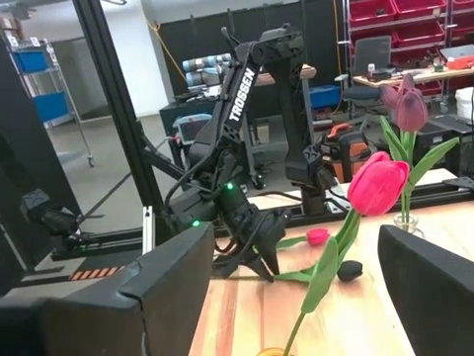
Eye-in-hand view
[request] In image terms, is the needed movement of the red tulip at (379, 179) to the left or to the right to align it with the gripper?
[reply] left
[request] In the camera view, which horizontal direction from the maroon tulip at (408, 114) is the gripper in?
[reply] left
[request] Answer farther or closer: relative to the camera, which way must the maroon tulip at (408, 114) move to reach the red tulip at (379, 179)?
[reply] closer
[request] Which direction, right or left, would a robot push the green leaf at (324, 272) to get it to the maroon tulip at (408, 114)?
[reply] right
